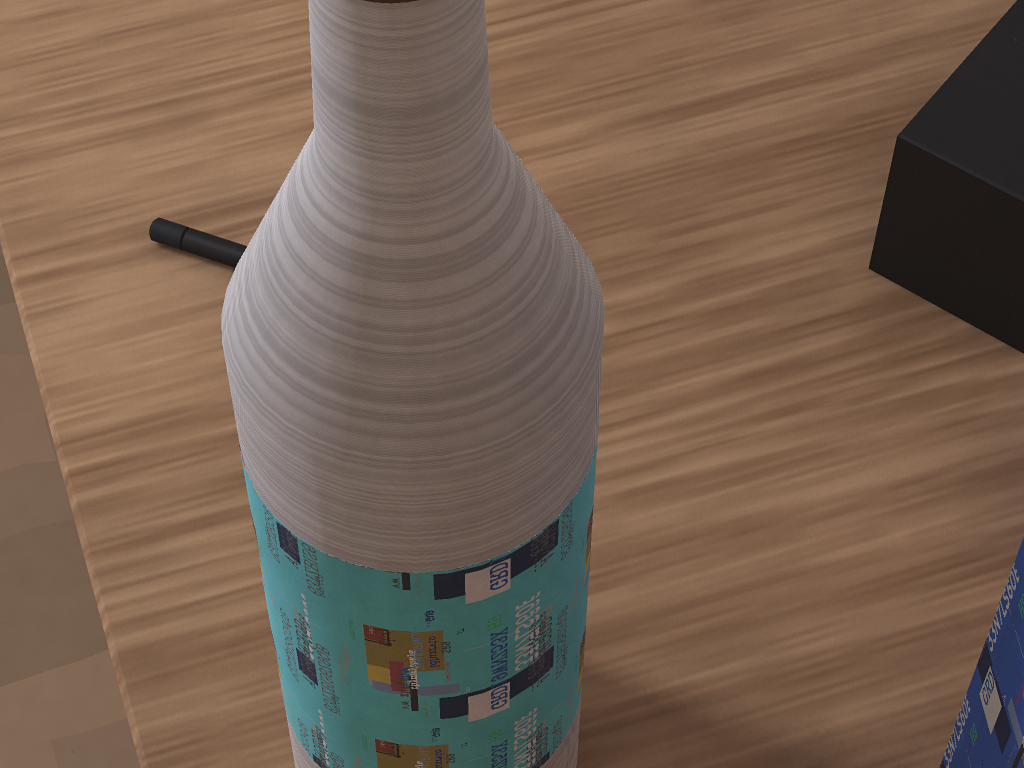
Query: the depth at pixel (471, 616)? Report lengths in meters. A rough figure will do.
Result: 0.45 m
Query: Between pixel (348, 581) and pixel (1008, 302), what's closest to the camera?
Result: pixel (348, 581)
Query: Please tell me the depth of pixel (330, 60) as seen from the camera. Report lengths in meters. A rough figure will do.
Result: 0.36 m
